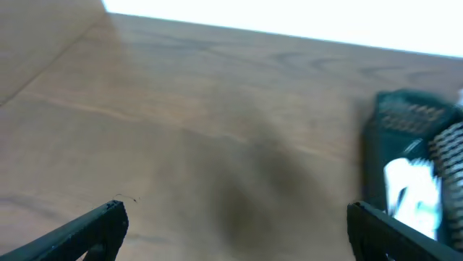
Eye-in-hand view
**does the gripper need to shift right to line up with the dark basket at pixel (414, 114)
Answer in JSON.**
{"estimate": true}

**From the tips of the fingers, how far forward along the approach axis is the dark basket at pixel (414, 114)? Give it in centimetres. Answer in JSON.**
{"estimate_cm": 27.8}

